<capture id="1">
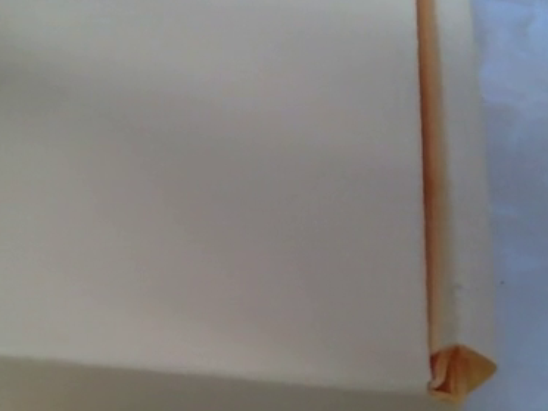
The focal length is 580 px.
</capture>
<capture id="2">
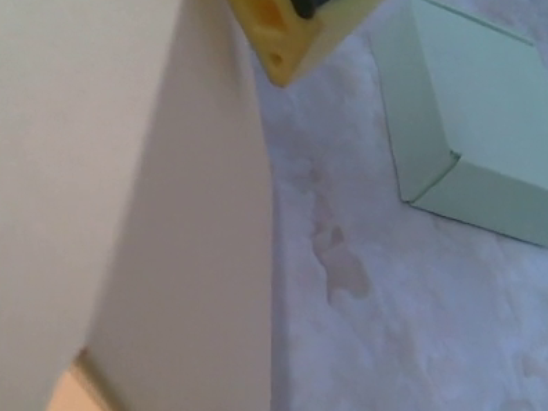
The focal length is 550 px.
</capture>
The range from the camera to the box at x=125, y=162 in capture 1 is 8.0 centimeters.
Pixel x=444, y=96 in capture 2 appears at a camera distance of 31.3 centimeters.
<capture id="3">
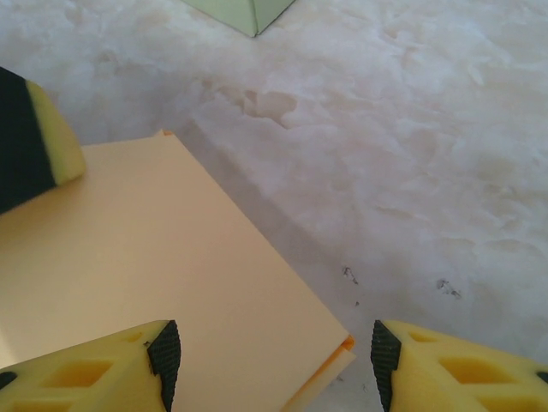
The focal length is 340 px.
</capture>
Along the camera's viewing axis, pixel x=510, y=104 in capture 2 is 33.8 centimeters out.
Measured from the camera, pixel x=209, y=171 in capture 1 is 7.9 centimeters away.
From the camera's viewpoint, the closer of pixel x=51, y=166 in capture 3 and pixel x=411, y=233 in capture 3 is pixel x=51, y=166 in capture 3.
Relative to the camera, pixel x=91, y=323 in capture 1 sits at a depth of 6.8 centimeters.
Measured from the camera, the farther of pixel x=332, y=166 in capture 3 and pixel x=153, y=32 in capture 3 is pixel x=153, y=32 in capture 3.
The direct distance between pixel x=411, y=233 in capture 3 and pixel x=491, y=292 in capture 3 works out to 5.1 centimeters.
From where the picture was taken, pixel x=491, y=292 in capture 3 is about 18.0 centimeters away.
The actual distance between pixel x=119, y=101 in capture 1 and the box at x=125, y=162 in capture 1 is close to 1.1 centimeters.
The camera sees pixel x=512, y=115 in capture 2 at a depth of 33.2 centimeters.
